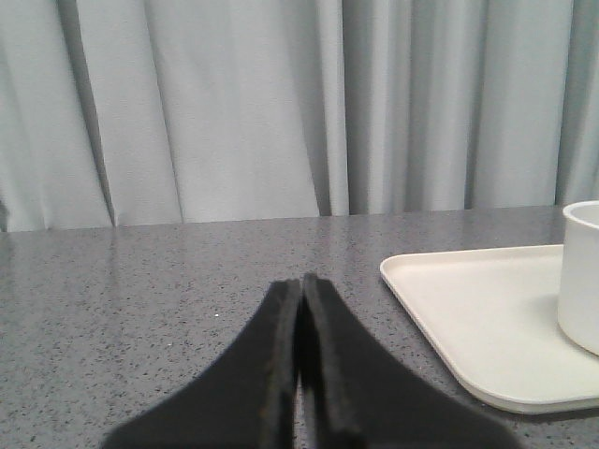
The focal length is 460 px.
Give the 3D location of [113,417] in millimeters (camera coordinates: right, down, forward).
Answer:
(-104, 119, 257)

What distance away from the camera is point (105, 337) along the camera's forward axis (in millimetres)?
342

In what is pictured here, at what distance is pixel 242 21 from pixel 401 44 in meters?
0.216

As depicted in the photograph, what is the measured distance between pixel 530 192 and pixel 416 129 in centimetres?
19.2

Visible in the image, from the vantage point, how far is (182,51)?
58.9 centimetres

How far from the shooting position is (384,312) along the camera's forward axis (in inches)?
14.41

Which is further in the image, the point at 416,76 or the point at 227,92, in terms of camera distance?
the point at 416,76

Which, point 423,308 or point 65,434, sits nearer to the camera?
point 65,434

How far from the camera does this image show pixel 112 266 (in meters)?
0.480

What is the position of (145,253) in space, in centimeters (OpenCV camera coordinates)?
(-17.1, 5.6, 51.0)

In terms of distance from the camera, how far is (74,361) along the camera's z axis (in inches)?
12.27

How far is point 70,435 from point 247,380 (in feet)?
0.750

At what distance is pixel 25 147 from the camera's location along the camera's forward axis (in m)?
0.578

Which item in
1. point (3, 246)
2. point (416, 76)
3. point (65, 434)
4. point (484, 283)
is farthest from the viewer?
point (416, 76)

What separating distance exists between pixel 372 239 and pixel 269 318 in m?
0.454

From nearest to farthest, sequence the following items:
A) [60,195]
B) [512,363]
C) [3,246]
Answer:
1. [512,363]
2. [3,246]
3. [60,195]

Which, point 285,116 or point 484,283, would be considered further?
point 285,116

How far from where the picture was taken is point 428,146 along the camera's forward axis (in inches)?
26.24

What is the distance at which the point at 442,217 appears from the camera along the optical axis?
2.057ft

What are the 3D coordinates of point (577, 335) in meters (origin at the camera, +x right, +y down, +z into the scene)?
(0.184, 0.087, 0.306)

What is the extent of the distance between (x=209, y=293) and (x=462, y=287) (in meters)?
0.223

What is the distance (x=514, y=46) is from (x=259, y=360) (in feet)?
2.237

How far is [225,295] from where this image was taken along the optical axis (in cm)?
40.7
